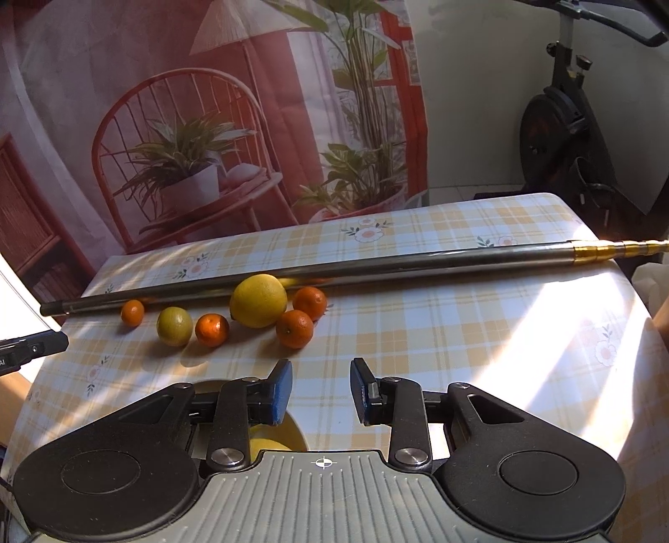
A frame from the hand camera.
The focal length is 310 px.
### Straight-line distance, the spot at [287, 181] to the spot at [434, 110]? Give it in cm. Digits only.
78.5

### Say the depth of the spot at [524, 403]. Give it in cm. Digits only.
21.4

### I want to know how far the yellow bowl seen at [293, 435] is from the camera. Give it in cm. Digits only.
22.7

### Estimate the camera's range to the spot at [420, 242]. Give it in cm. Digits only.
38.8

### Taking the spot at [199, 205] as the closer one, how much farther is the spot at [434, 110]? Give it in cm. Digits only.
39.1

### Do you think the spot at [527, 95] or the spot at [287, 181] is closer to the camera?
spot at [287, 181]

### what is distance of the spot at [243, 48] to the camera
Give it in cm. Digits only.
51.0

